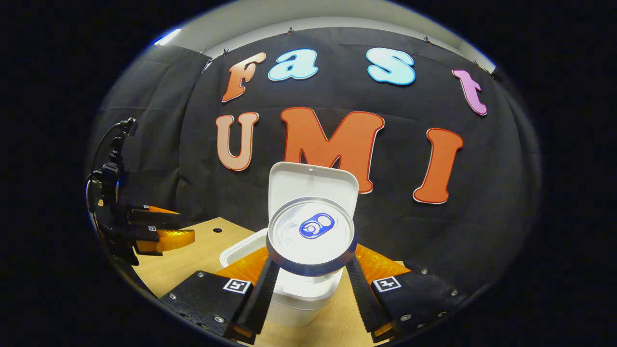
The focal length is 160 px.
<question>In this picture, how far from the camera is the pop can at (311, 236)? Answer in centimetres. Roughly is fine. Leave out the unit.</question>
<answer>10</answer>
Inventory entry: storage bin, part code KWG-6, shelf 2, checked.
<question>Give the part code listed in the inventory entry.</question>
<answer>KWG-6</answer>
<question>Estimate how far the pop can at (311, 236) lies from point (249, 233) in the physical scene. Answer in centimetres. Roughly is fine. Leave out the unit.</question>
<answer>73</answer>
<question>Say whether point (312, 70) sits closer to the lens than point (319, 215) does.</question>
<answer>No</answer>
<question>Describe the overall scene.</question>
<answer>A gripper with orange fingers holds a can above a white container with an open lid on a wooden table. Behind it, a black cloth backdrop carries large colourful letters. Another piece of black and orange robotic equipment is visible on the left.</answer>
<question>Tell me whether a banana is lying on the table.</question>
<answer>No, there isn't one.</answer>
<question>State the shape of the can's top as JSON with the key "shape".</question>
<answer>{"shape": "round"}</answer>
